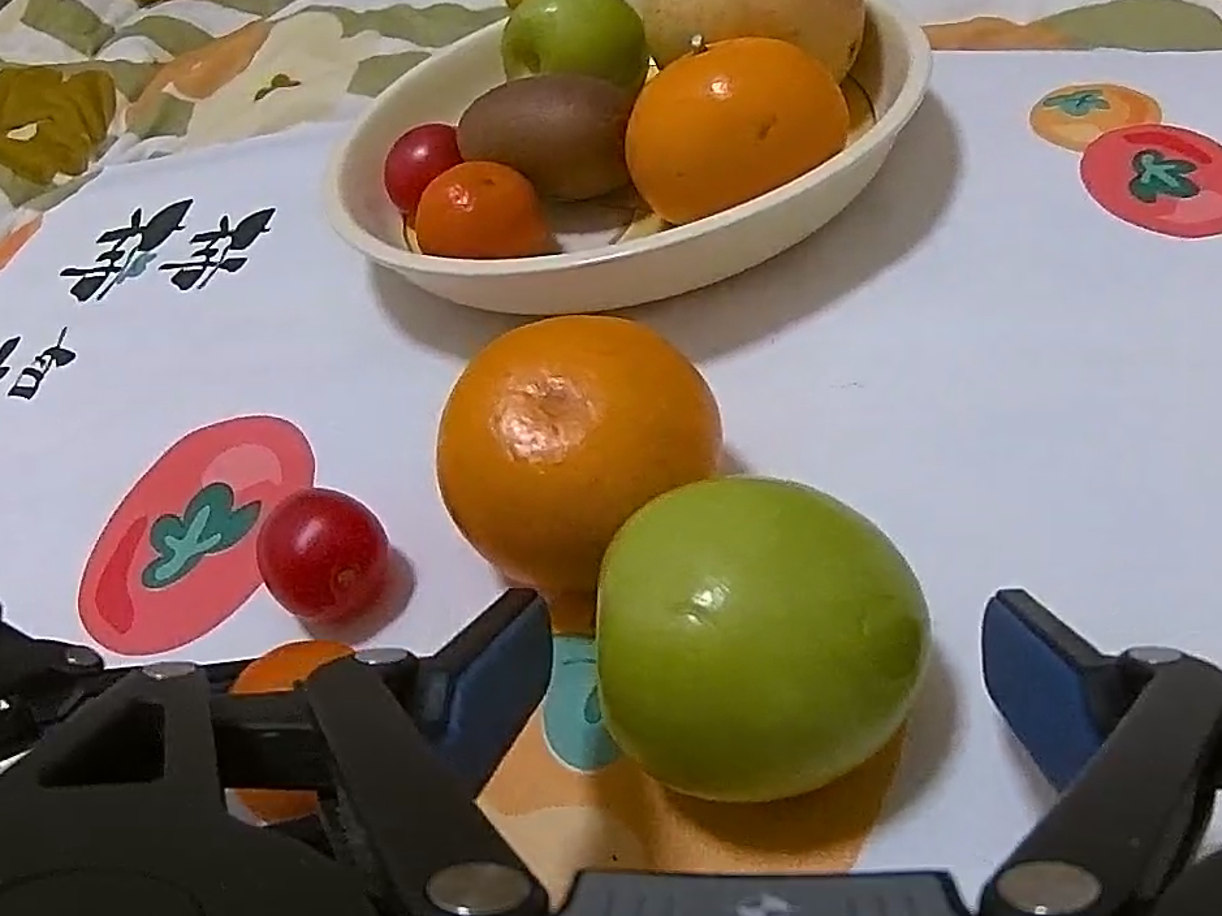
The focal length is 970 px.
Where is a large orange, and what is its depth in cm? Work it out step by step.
Position in the image: (574, 419)
Edges: (482, 553), (658, 336)
Size in pixels = √((658 - 482)² + (553 - 336)²) = 279 px
Physical size ≈ 5.6 cm
Distance from the camera = focal length × physical size / size in pixels = 970 × 5.6 / 279 = 19.5 cm
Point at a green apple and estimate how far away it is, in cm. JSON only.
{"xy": [761, 631], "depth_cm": 12.0}
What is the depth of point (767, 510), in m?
0.13
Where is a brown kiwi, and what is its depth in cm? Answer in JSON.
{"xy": [552, 126], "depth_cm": 27.3}
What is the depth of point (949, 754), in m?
0.16
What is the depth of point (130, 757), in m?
0.07
